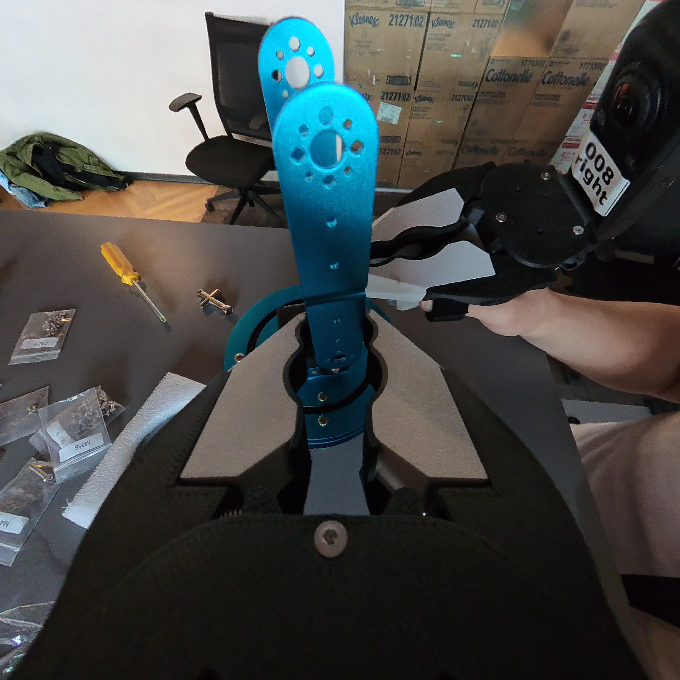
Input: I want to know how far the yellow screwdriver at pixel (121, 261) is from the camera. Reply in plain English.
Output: Close to 31.9 cm.
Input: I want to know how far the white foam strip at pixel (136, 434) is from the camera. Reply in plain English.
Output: Close to 22.6 cm.
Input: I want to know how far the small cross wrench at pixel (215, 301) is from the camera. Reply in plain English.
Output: Close to 30.1 cm.
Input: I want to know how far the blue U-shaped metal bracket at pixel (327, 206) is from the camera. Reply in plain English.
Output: Close to 7.4 cm.
